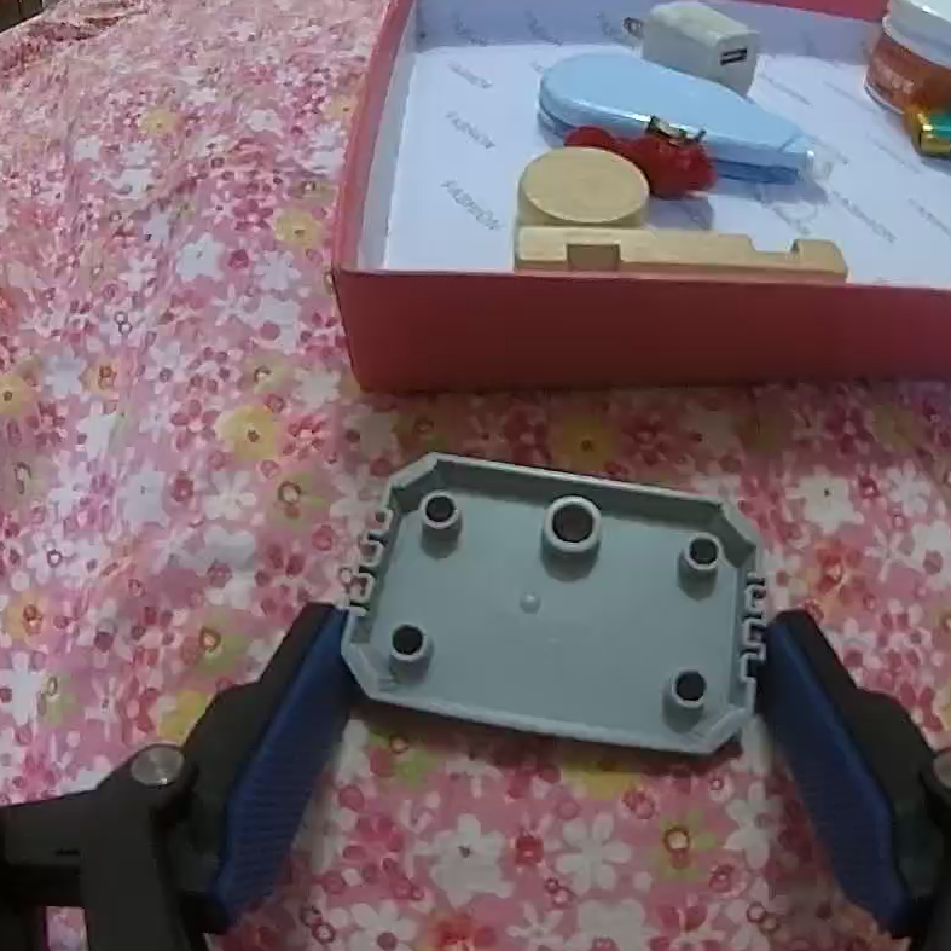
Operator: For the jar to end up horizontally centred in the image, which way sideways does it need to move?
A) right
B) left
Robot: B)
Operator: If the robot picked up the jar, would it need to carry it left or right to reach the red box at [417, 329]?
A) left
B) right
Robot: A)
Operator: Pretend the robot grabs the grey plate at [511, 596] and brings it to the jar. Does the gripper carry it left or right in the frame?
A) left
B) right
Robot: B)
